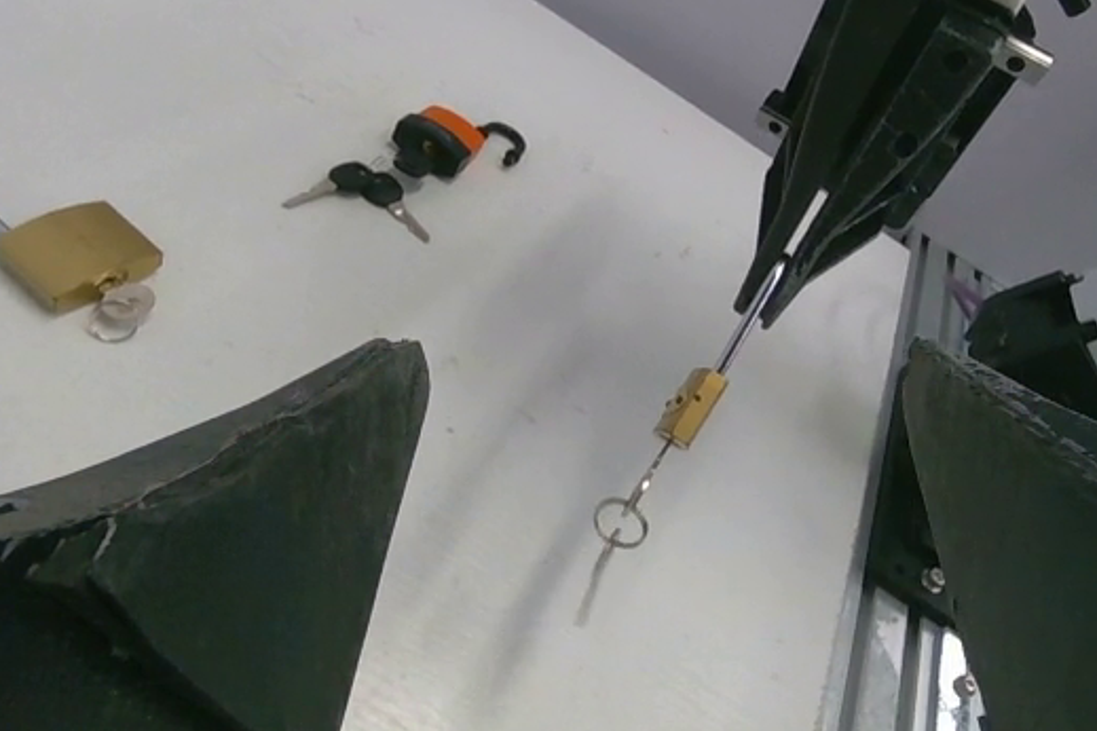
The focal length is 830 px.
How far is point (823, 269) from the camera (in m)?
0.321
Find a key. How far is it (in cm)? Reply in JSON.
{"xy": [383, 191], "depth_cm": 47.1}
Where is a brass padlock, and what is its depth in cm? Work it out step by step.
Pixel: (81, 250)
Edges: (58, 209), (99, 298)
Apparent size = √((99 − 58)² + (298 − 209)²) = 98 px
Actual size ≈ 4.3 cm
Depth = focal length × actual size ÷ apparent size = 830 × 4.3 ÷ 98 = 36.4 cm
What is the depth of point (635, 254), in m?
0.550
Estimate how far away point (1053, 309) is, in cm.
44.5
